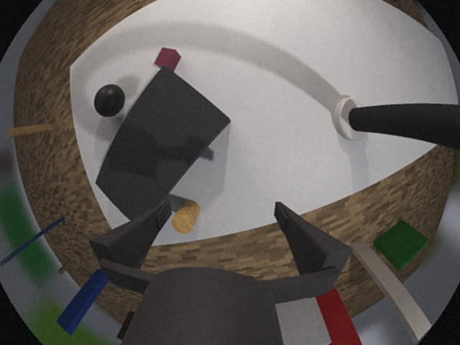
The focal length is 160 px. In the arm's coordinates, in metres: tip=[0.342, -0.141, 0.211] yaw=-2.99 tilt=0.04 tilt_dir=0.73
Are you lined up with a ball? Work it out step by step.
Ball: at (109, 100)
Going straight down, the gripper lands at: (228, 174)
Gap right in the image ≈ -0.206 m
Gap up in the image ≈ 0.148 m
Image right, in the arm's axes = (cos(yaw), sin(yaw)) = (cos(-2.99), sin(-2.99)) = (-0.989, -0.151)
Image up, in the arm's axes = (-sin(yaw), cos(yaw)) = (0.151, -0.989)
Move = gap right × image right + gap up × image up = -0.206 × (-0.989, -0.151) + 0.148 × (0.151, -0.989) = (0.226, -0.115) m
Goal = tip + move = (0.342, -0.141) + (0.226, -0.115) = (0.568, -0.256) m
Length of the move = √(0.226² + (-0.115)²) = 0.254 m
Lined up (within 0.02 m)? 0.254 ≥ 0.02, so no
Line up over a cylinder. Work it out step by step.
Cylinder: at (186, 217)
Going straight down, the gripper lands at: (228, 174)
Gap right in the image ≈ -0.066 m
Gap up in the image ≈ -0.056 m
Image right, in the arm's axes = (cos(yaw), sin(yaw)) = (cos(-2.99), sin(-2.99)) = (-0.989, -0.151)
Image up, in the arm's axes = (-sin(yaw), cos(yaw)) = (0.151, -0.989)
Move = gap right × image right + gap up × image up = -0.066 × (-0.989, -0.151) + (-0.056) × (0.151, -0.989) = (0.057, 0.065) m
Goal = tip + move = (0.342, -0.141) + (0.057, 0.065) = (0.399, -0.076) m
Length of the move = √(0.057² + 0.065²) = 0.086 m
Lined up to begin with (within 0.02 m)? 0.086 ≥ 0.02, so no
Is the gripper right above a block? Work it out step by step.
Block: at (167, 58)
Going straight down, the gripper lands at: (228, 174)
Gap right in the image ≈ -0.099 m
Gap up in the image ≈ 0.210 m
Image right, in the arm's axes = (cos(yaw), sin(yaw)) = (cos(-2.99), sin(-2.99)) = (-0.989, -0.151)
Image up, in the arm's axes = (-sin(yaw), cos(yaw)) = (0.151, -0.989)
Move = gap right × image right + gap up × image up = -0.099 × (-0.989, -0.151) + 0.210 × (0.151, -0.989) = (0.130, -0.193) m
Goal = tip + move = (0.342, -0.141) + (0.130, -0.193) = (0.472, -0.334) m
Length of the move = √(0.130² + (-0.193)²) = 0.233 m
Lined up (within 0.02 m)? 0.233 ≥ 0.02, so no
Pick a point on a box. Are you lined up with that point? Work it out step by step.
Box: at (158, 143)
Going straight down, the gripper lands at: (228, 174)
Gap right in the image ≈ -0.099 m
Gap up in the image ≈ 0.064 m
Image right, in the arm's axes = (cos(yaw), sin(yaw)) = (cos(-2.99), sin(-2.99)) = (-0.989, -0.151)
Image up, in the arm's axes = (-sin(yaw), cos(yaw)) = (0.151, -0.989)
Move = gap right × image right + gap up × image up = -0.099 × (-0.989, -0.151) + 0.064 × (0.151, -0.989) = (0.108, -0.048) m
Goal = tip + move = (0.342, -0.141) + (0.108, -0.048) = (0.450, -0.189) m
Length of the move = √(0.108² + (-0.048)²) = 0.118 m
Lined up (within 0.02 m)? 0.118 ≥ 0.02, so no
